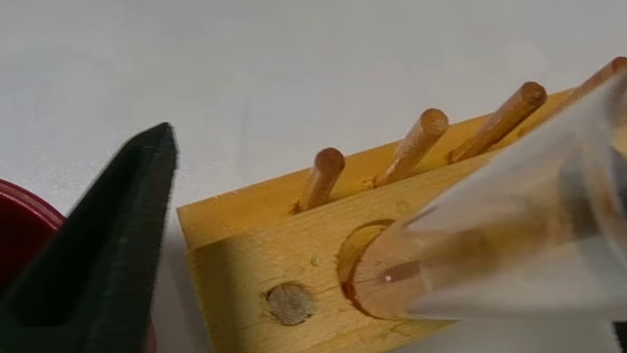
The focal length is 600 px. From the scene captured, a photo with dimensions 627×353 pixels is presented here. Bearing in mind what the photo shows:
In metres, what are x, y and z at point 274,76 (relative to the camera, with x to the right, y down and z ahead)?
(-0.015, -0.040, 0.238)

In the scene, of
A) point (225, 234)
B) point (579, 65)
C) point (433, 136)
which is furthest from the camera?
point (579, 65)

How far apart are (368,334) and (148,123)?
5.33 inches

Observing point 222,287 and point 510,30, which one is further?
point 510,30

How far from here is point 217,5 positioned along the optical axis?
0.245 metres

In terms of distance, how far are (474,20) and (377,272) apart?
0.172 meters

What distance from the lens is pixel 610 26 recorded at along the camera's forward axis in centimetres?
25.9

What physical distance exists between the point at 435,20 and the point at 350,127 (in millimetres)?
62

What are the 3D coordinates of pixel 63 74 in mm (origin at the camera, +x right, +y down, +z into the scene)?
(-97, -39, 231)

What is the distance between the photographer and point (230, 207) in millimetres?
205

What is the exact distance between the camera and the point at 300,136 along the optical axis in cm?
23.2

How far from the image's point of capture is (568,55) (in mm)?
253

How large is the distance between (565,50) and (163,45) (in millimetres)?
168

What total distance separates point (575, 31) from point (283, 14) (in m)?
0.126

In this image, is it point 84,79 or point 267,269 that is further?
point 84,79

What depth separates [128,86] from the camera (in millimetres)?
232

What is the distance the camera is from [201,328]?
21.0 cm

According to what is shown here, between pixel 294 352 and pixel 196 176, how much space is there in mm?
112

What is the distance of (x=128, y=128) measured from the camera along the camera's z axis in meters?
0.227

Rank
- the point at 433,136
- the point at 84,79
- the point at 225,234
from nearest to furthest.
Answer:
the point at 433,136 → the point at 225,234 → the point at 84,79

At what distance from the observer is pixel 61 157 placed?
22.2cm

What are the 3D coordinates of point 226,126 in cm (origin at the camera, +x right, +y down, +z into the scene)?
(-3.3, -1.9, 23.1)

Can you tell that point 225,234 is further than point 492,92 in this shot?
No
